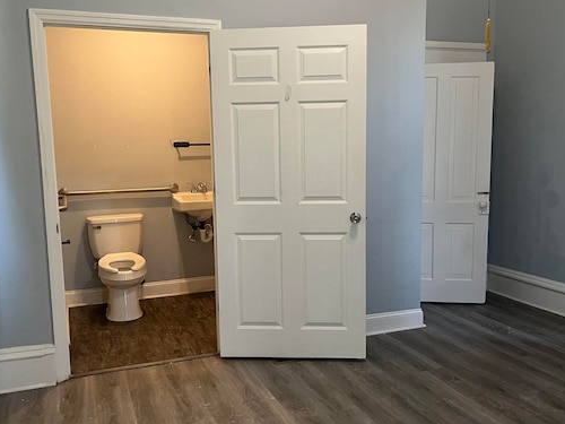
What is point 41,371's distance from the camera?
2.95 meters

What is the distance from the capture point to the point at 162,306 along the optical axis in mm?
4503

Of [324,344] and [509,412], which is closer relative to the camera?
[509,412]

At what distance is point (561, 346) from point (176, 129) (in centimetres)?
348

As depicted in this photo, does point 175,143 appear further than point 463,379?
Yes

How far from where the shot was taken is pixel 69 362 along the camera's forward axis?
10.3ft

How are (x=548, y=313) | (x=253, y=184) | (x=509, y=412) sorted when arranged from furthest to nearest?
(x=548, y=313) → (x=253, y=184) → (x=509, y=412)

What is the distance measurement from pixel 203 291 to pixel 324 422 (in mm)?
2595

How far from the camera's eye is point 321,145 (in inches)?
123

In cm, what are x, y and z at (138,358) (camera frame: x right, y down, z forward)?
(-93, 95, 336)

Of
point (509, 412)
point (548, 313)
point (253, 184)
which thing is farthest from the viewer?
point (548, 313)

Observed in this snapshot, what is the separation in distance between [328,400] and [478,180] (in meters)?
2.42

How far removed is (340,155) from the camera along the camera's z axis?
10.3 feet

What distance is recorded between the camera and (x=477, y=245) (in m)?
4.35

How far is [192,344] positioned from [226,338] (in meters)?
0.46

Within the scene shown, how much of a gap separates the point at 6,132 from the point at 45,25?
0.62m

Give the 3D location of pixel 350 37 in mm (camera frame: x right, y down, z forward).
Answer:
(401, -1021, 3027)

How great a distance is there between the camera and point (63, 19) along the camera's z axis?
110 inches

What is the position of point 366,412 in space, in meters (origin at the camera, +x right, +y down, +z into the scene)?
(0.43, 1.02, 2.65)

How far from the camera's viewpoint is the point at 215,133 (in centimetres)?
310

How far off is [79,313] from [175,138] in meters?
1.71

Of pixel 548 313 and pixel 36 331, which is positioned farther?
pixel 548 313

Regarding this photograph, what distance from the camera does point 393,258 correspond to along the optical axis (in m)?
3.73
